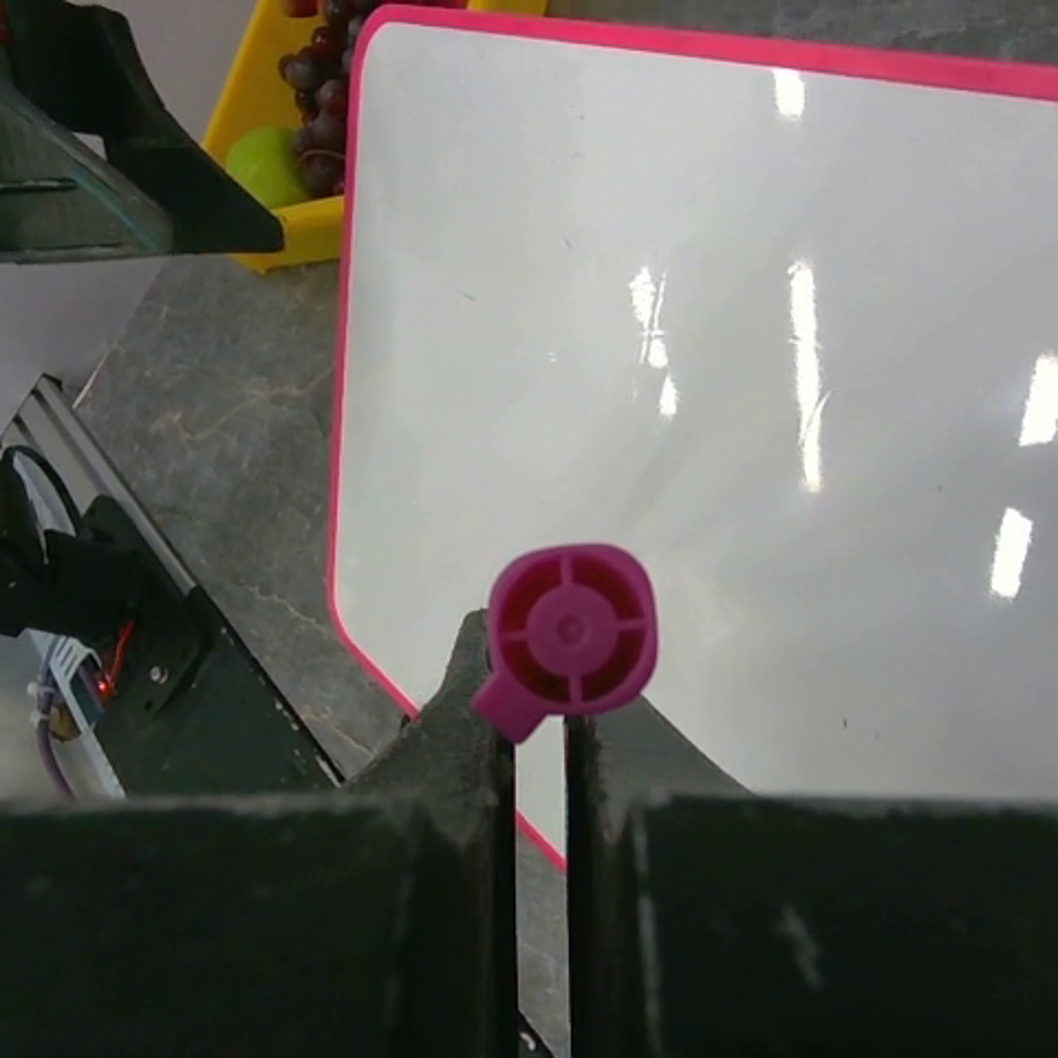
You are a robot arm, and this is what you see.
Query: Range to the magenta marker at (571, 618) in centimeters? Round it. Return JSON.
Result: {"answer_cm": 9}
